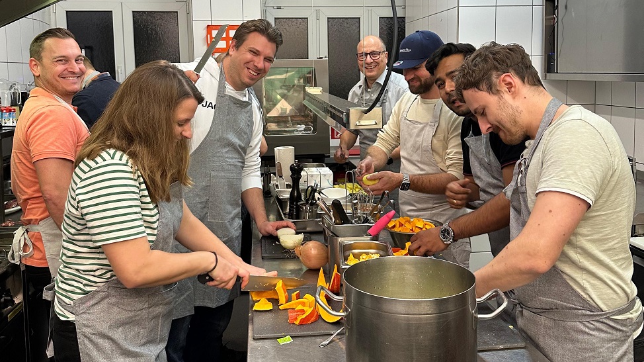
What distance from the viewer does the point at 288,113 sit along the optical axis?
5062 millimetres

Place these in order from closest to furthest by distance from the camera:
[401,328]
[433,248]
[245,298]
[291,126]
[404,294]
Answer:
[401,328]
[404,294]
[433,248]
[245,298]
[291,126]

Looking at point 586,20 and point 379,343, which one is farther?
point 586,20

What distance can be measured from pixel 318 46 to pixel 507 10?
1745 mm

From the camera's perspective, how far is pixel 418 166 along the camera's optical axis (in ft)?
10.1

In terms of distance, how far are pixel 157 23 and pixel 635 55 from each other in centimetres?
446

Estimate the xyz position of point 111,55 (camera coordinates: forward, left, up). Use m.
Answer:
(5.88, 2.12, 1.26)

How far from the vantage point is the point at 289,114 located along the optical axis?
16.6 ft

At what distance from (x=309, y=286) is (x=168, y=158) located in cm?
66

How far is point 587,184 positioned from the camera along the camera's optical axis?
1361 mm

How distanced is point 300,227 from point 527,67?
1.47m

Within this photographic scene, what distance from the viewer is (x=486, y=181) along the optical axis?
7.63 feet

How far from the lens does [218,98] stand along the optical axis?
2611 millimetres

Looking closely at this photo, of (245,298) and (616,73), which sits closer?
(616,73)

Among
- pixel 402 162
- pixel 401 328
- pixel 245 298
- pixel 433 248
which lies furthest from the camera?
pixel 245 298

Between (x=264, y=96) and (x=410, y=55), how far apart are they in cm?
227

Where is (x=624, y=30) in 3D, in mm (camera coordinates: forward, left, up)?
(3168, -1642, 814)

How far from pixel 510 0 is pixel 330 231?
2.89m

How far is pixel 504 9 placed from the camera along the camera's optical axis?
4.14 m

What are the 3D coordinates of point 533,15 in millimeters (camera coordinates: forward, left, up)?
(4125, -1497, 1168)

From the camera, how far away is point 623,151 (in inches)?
58.7

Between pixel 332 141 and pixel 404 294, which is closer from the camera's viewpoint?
pixel 404 294

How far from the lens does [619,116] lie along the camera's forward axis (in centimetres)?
369
